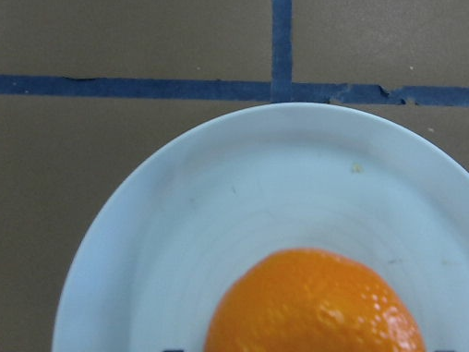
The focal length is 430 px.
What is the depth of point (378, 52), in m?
0.21
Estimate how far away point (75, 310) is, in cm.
16.9
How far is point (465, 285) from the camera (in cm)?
18.1
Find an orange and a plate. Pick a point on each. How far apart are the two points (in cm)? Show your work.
Orange: pixel (313, 300), depth ≈ 15.6 cm
Plate: pixel (252, 185), depth ≈ 19.0 cm
Gap in the image plane ≈ 4.5 cm
Depth gap = 19.0 − 15.6 = 3.4 cm
Total distance = √(gap in the image plane² + depth gap²) = √(4.5² + 3.4²) = 5.6 cm
